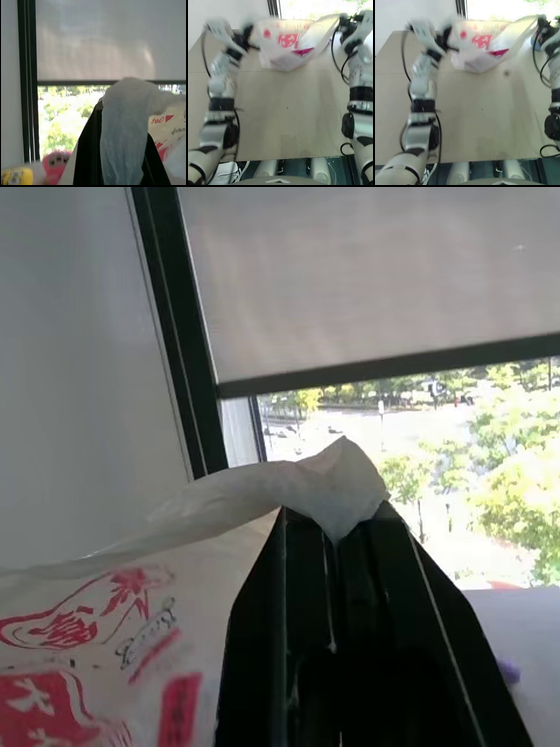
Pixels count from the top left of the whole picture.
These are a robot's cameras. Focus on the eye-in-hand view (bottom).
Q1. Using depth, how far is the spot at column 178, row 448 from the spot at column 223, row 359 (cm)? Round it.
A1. 20 cm

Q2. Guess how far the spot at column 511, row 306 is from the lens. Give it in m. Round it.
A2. 0.63 m

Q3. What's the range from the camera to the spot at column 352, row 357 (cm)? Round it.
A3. 72 cm

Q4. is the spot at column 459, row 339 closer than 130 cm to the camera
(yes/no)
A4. yes

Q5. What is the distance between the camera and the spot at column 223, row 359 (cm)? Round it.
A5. 76 cm

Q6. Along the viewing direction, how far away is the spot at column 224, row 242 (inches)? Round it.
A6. 27 in

